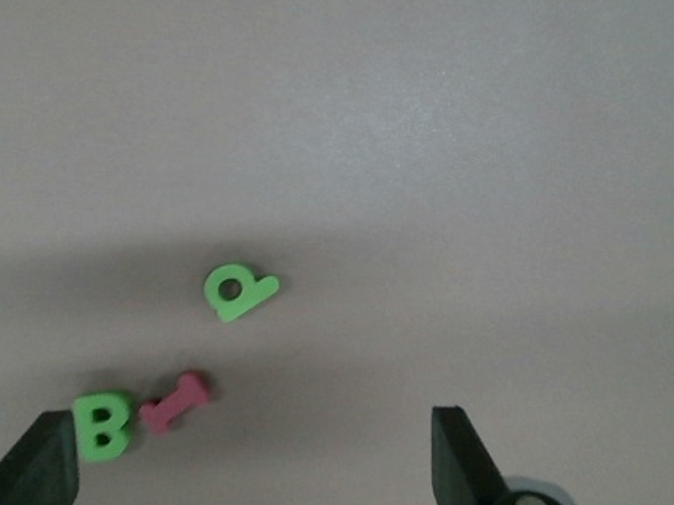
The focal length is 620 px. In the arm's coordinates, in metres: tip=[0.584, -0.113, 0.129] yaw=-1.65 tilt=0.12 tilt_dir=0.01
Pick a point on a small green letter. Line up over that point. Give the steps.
Small green letter: at (233, 292)
Going straight down, the gripper lands at: (273, 320)
Offset right in the picture ≈ -0.019 m
Offset up in the picture ≈ 0.014 m
Picture right, in the arm's axes = (cos(yaw), sin(yaw)) = (cos(-1.65), sin(-1.65)) = (-0.079, -0.997)
Picture up, in the arm's axes = (-sin(yaw), cos(yaw)) = (0.997, -0.079)
Move = offset right * picture right + offset up * picture up = -0.019 * (-0.079, -0.997) + 0.014 * (0.997, -0.079) = (0.015, 0.018) m
Target = tip + move = (0.584, -0.113) + (0.015, 0.018) = (0.599, -0.095) m
Length of the move = sqrt(0.015^2 + 0.018^2) = 0.023 m
Lined up before the move (within 0.02 m)? 0.023 >= 0.02, so no
